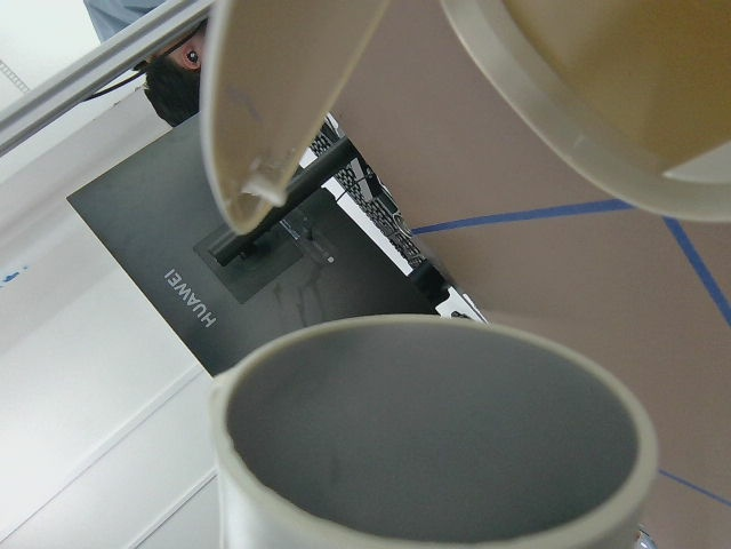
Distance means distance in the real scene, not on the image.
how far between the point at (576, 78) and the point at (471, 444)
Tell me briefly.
121 mm or so.
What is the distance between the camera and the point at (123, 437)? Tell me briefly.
Roughly 2404 mm.
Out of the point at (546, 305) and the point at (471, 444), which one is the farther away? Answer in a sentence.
That's the point at (546, 305).
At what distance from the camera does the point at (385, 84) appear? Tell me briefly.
529 mm.
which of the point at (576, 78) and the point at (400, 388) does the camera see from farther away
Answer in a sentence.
I'd go with the point at (576, 78).
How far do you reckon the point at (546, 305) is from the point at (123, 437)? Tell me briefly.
Straight line: 2347 mm.
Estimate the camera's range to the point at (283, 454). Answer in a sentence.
I'd say 133 mm.
